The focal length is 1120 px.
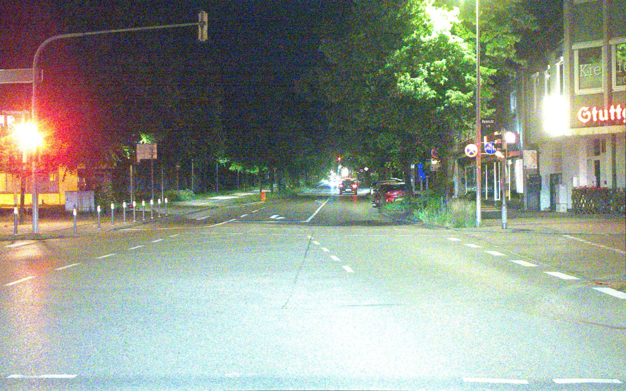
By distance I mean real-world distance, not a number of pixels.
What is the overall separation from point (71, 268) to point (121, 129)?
1555 inches

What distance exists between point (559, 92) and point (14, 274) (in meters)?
32.9

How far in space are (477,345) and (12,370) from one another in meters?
4.16

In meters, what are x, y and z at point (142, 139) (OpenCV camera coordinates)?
(-9.01, -2.74, 59.79)

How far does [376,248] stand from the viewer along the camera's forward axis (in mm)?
26144

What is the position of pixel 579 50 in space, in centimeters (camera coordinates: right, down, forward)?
(971, -506, 4044)

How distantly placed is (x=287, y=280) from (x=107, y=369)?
26.9ft

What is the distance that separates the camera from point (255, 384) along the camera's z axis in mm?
8320

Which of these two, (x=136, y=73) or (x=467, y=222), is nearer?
(x=467, y=222)

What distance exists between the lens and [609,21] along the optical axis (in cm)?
3964

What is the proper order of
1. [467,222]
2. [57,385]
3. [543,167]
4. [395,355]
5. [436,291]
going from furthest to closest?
[543,167] → [467,222] → [436,291] → [395,355] → [57,385]

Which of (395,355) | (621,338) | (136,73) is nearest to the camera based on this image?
(395,355)

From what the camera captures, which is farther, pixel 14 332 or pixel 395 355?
pixel 14 332

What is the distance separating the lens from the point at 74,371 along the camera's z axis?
880cm

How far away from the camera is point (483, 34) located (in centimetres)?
4033

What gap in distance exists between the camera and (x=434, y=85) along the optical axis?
38.8 metres

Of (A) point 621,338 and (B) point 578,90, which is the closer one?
(A) point 621,338

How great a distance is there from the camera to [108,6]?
2285 inches

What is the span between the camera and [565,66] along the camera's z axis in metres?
44.5

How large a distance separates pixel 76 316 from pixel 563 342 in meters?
5.30

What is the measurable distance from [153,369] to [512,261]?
1422 centimetres

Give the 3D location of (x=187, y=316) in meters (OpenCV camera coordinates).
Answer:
(-1.37, 1.38, 12.40)

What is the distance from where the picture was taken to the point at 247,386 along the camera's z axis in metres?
8.18
